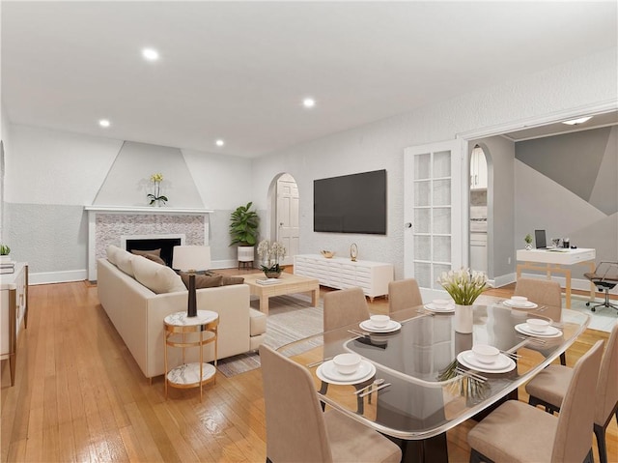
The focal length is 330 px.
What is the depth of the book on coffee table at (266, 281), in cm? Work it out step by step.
Opposite edges: (255, 282), (280, 281)
Actual size ≈ 32.5 cm
Size in the image = √((280 - 255)² + (282 - 281)²) = 25 px
Depth = focal length · actual size / size in the image = 330 · 32.5 / 25 = 429.0 cm
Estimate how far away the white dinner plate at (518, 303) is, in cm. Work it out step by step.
Opposite edges: (502, 303), (537, 304)
Actual size ≈ 23.2 cm
Size in the image = √((537 - 502)² + (304 - 303)²) = 35 px
Depth = focal length · actual size / size in the image = 330 · 23.2 / 35 = 218.7 cm
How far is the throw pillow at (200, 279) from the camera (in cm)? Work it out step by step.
Opposite edges: (181, 278), (222, 281)
Actual size ≈ 35.0 cm
Size in the image = √((222 - 181)² + (281 - 278)²) = 41 px
Depth = focal length · actual size / size in the image = 330 · 35.0 / 41 = 281.7 cm
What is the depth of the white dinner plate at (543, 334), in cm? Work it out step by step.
Opposite edges: (514, 327), (562, 333)
Actual size ≈ 24.3 cm
Size in the image = √((562 - 514)² + (333 - 327)²) = 48 px
Depth = focal length · actual size / size in the image = 330 · 24.3 / 48 = 167.1 cm
